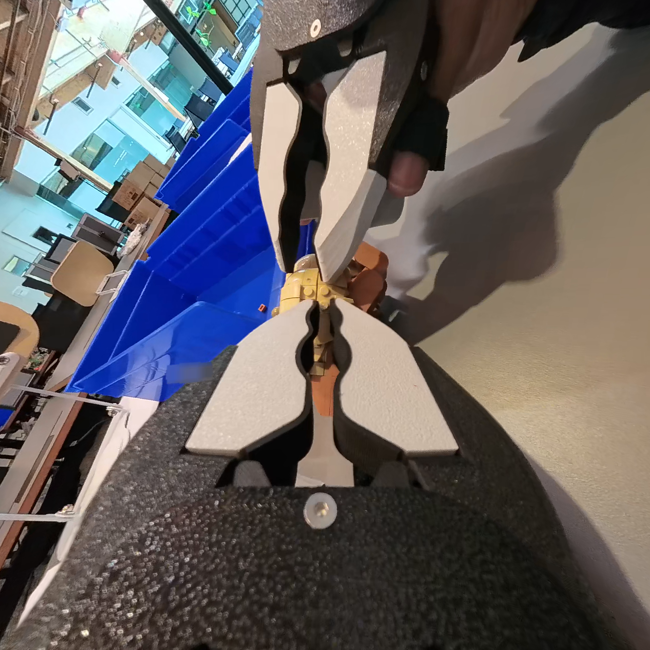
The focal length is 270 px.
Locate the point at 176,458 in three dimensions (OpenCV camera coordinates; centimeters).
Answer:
(-3.3, 3.0, 6.1)

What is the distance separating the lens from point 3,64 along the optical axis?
4397 millimetres

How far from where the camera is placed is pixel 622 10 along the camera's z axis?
160mm

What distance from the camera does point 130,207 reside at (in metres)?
2.27

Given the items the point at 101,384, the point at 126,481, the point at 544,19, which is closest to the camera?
the point at 126,481

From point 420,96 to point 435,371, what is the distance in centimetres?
11.3

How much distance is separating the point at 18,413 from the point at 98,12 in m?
6.35

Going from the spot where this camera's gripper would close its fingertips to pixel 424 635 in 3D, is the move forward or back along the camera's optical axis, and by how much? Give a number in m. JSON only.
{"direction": "back", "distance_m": 0.106}

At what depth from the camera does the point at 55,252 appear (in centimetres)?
197.6

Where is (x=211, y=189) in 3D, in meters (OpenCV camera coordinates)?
(-0.134, -0.159, 0.320)

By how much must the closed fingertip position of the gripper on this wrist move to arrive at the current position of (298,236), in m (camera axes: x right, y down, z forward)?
(-0.015, -0.040, 0.014)

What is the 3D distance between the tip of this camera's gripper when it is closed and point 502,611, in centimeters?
11.9

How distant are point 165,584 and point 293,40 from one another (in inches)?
7.30

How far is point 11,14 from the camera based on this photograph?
13.087ft

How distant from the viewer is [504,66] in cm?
24.6

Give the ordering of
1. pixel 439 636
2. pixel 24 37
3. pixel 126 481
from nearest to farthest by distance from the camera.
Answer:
pixel 439 636 → pixel 126 481 → pixel 24 37

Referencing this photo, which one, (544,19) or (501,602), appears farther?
(544,19)

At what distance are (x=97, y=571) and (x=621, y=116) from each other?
0.29m

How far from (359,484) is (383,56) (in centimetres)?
20.4

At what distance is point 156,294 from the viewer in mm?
422

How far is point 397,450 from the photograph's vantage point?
63 mm

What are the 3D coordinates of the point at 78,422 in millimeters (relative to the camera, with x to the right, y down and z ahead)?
(-1162, 459, 1286)

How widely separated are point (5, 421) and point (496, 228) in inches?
162.97

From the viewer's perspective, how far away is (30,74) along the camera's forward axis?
4.51 meters

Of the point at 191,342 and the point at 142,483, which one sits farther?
the point at 191,342

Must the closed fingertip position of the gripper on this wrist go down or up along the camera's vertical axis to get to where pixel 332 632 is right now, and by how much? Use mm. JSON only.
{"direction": "down", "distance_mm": 52}
